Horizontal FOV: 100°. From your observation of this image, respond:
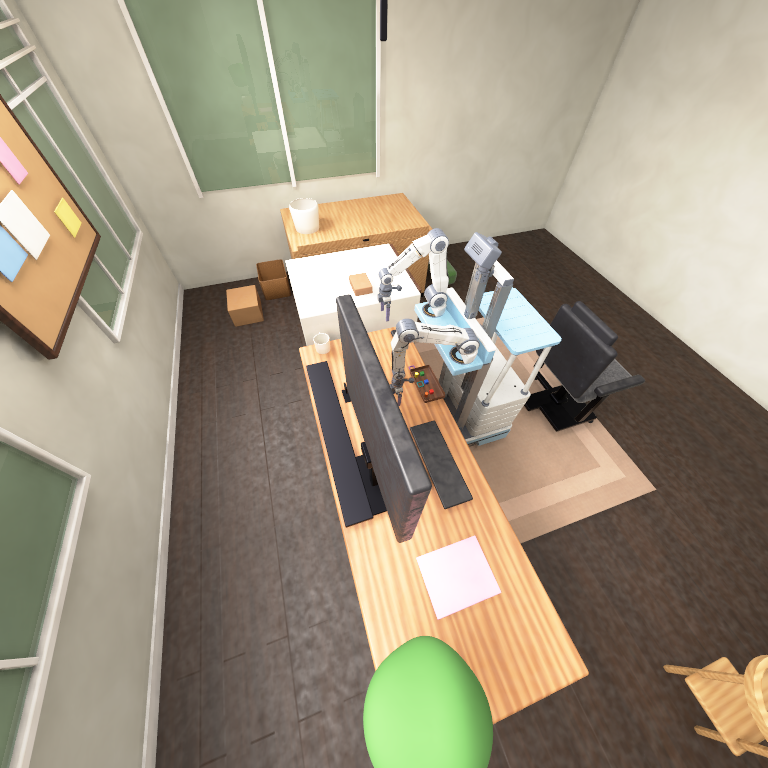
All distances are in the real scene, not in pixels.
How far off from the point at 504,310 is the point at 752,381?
2.870 metres

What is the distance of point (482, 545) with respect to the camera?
149.6 cm

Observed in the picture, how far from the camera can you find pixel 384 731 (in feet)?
2.516

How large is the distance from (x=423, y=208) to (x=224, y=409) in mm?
3232

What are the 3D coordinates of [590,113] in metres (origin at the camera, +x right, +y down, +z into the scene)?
(2.376, -3.113, 3.711)

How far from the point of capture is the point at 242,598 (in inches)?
78.27

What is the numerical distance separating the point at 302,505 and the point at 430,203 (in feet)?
11.998

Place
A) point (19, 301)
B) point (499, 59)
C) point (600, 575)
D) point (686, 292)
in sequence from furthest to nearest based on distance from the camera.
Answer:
point (686, 292) > point (499, 59) > point (600, 575) > point (19, 301)

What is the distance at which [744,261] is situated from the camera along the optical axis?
2798 mm

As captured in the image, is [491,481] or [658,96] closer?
[491,481]

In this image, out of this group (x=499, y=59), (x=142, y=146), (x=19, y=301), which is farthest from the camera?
(x=499, y=59)

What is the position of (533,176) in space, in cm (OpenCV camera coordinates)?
(189.6, -263.2, 409.1)

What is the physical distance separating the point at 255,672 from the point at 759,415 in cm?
438.6

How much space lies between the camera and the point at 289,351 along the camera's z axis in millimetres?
3224

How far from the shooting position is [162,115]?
8.616ft

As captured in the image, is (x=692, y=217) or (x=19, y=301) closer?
(x=19, y=301)

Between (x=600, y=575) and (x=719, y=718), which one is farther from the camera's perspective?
(x=600, y=575)

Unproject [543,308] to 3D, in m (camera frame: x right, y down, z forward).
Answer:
(1.823, -0.863, 3.687)

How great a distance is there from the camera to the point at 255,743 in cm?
162.5

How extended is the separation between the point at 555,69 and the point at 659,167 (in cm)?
144.0

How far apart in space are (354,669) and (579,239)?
5.106 metres

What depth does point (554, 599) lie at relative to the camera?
201.2cm

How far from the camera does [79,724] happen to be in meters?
1.272
